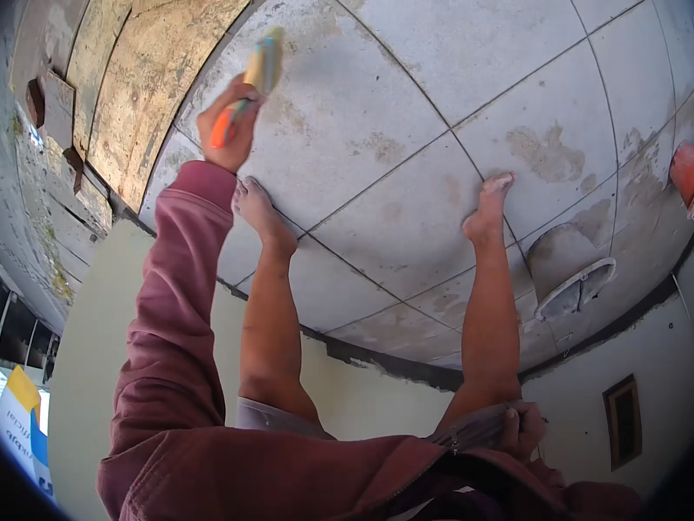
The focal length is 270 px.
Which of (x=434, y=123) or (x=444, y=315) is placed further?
(x=444, y=315)

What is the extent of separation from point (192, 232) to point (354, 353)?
3.328ft

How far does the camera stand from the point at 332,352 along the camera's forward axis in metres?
1.042

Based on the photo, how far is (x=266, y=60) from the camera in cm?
25.3

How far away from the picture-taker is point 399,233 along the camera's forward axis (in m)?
0.628

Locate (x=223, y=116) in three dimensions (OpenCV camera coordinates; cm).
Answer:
(-12.5, -13.8, 21.5)

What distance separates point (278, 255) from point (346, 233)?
0.582 ft

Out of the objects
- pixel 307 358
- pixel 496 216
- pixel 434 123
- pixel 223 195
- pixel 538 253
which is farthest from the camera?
pixel 307 358

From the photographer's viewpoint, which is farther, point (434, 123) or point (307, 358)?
point (307, 358)

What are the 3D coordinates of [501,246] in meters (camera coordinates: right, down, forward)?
(0.319, -0.018, 0.487)

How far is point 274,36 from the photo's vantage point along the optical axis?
0.244m

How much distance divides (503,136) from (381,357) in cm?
111.1

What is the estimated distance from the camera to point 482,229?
1.693ft

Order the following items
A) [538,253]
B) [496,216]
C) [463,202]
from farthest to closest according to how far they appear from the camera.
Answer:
[538,253]
[463,202]
[496,216]

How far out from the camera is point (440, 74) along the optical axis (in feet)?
1.132

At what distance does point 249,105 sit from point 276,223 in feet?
1.090

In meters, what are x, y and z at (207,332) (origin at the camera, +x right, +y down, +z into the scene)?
(-0.138, 0.077, 0.235)

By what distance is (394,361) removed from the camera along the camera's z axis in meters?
1.310

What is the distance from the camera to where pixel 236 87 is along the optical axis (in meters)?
0.220

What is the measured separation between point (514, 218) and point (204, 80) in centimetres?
75.1

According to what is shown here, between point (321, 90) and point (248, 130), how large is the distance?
20.2 centimetres

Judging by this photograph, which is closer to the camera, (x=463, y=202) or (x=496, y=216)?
(x=496, y=216)

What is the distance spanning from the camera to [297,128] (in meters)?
0.439
